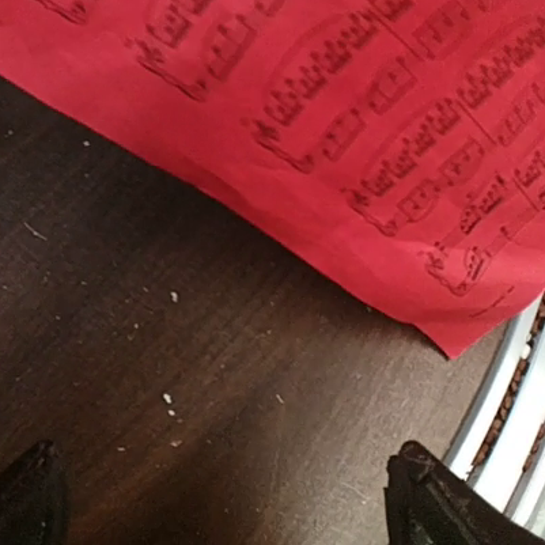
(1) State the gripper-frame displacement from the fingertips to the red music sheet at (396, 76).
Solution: 5.5cm to the right, 7.7cm up, 8.2cm forward.
